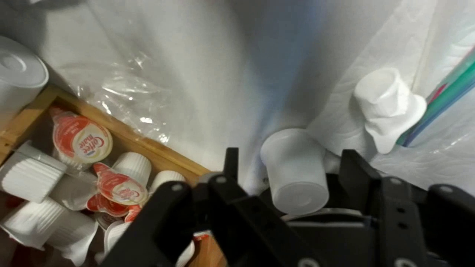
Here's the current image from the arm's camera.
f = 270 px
Input: I'm about to grab the white coffee pod located at (298,171). How wide is it? I need it in inches.
Output: 1.5 in
Input: I want to know how far the white coffee pod located at (298,171) is from the camera. I need it in inches.
Output: 6.8 in
Input: Please tell me how long the white coffee pod located at (298,171) is. I need it in inches.
Output: 2.4 in
Input: How far apart are the crumpled white creamer cup located at (384,100) and the white coffee pod located at (298,171) in real space, point to point? I need it in inches.
Output: 2.5 in
Input: Please tell me the depth of the crumpled white creamer cup located at (384,100) as seen from the camera. I need it in inches.
Output: 5.9 in
